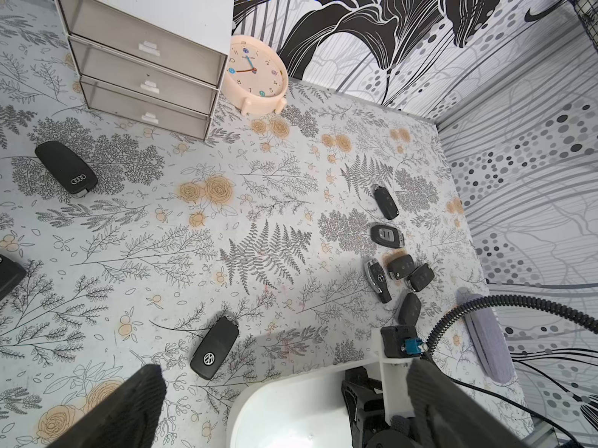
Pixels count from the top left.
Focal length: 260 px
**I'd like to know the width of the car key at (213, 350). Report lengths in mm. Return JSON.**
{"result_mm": 34}

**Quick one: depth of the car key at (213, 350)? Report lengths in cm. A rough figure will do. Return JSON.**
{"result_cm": 30}

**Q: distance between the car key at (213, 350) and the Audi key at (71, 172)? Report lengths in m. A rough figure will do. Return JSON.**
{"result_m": 0.25}

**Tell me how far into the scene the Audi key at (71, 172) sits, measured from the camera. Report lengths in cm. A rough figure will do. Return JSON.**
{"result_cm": 29}

